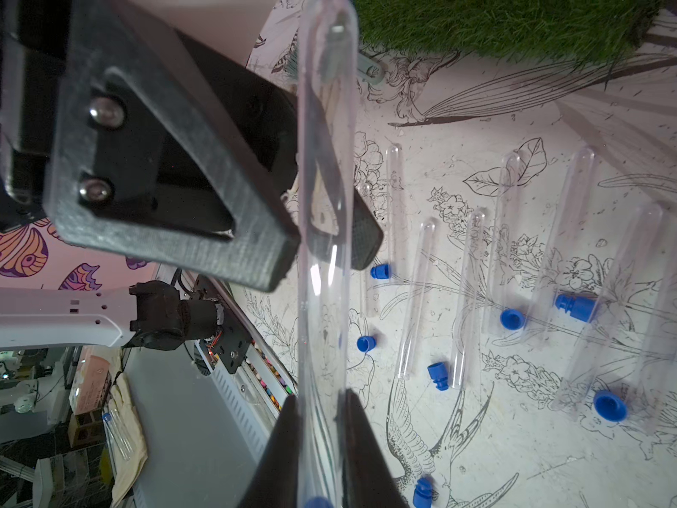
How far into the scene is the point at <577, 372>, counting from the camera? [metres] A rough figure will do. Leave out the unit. 0.22
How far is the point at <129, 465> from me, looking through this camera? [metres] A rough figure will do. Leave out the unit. 0.61
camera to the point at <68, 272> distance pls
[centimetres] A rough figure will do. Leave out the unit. 58
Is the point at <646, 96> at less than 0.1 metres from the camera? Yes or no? no
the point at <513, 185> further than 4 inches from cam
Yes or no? yes
